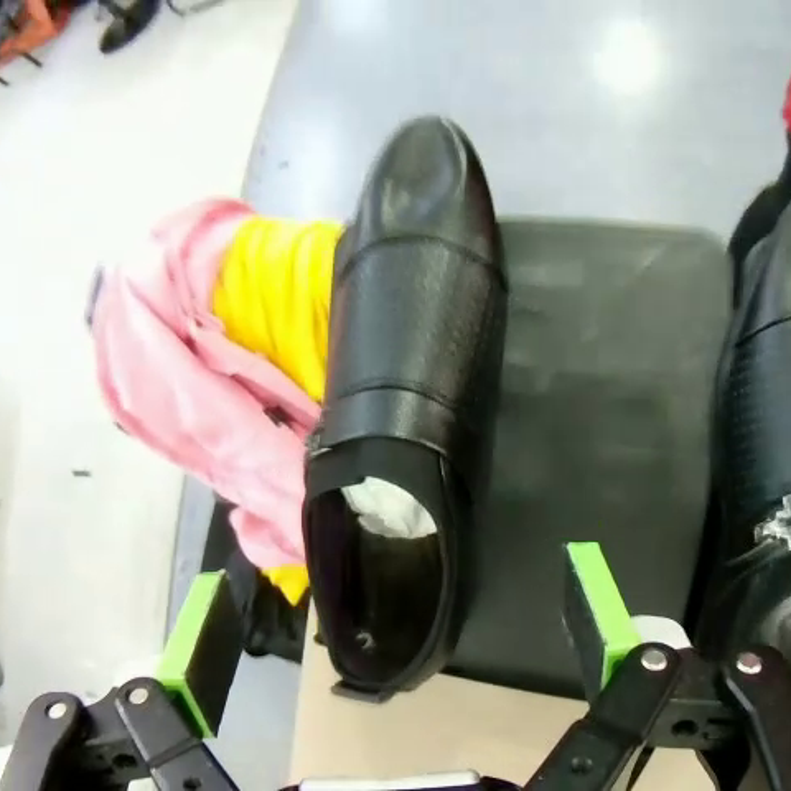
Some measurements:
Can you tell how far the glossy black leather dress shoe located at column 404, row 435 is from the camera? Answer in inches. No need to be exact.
The glossy black leather dress shoe located at column 404, row 435 sits about 9 in away.
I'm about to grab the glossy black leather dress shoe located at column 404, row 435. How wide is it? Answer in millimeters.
Best guess: 80 mm.
